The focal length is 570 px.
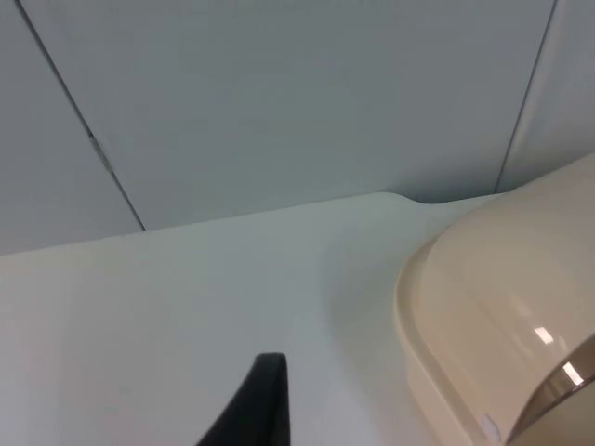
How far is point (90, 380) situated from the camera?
52.4 centimetres

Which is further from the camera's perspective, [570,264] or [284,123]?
[284,123]

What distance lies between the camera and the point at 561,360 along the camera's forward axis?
27.5cm

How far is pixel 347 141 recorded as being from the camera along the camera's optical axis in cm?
55.6

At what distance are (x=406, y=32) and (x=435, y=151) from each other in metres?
0.161

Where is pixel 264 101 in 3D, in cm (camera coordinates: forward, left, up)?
(49.7, 3.2, 11.5)

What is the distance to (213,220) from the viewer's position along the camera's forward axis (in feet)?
2.045

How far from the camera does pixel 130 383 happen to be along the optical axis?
51.9 cm

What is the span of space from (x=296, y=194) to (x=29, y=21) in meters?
0.299

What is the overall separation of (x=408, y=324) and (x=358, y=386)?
0.132m

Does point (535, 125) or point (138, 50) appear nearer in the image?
point (138, 50)

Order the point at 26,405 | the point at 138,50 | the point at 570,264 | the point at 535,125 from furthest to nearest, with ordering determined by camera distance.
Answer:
the point at 535,125, the point at 26,405, the point at 138,50, the point at 570,264

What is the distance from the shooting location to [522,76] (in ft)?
1.723

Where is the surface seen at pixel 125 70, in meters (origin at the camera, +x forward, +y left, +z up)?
(0.448, 0.136, 0.127)

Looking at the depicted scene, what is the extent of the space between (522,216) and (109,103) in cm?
33.3

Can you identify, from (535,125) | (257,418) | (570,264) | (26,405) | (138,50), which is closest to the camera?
(257,418)

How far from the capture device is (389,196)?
625mm

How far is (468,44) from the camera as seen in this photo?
0.484 meters

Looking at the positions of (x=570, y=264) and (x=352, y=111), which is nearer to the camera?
(x=570, y=264)

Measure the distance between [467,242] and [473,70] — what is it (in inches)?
9.03

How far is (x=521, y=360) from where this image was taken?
0.297m

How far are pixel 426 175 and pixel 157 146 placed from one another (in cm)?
28.6

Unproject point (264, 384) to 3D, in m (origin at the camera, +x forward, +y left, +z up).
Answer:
(0.129, 0.008, -0.034)
